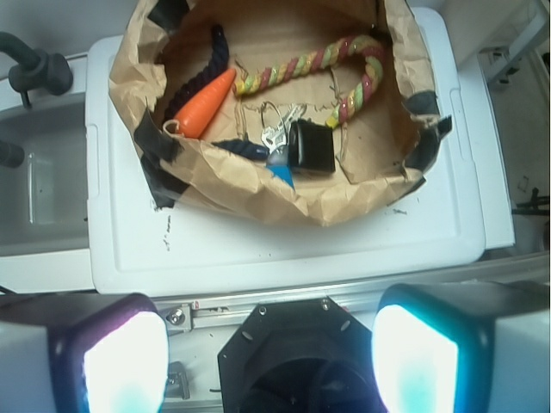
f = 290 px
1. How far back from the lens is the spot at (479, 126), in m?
About 0.291 m.
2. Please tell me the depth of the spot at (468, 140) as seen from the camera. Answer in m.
About 0.290 m.
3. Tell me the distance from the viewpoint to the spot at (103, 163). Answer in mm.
About 302 mm.
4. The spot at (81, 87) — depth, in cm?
About 32.0 cm.
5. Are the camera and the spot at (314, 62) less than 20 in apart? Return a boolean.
True
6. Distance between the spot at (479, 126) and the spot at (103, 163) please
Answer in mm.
About 411 mm.
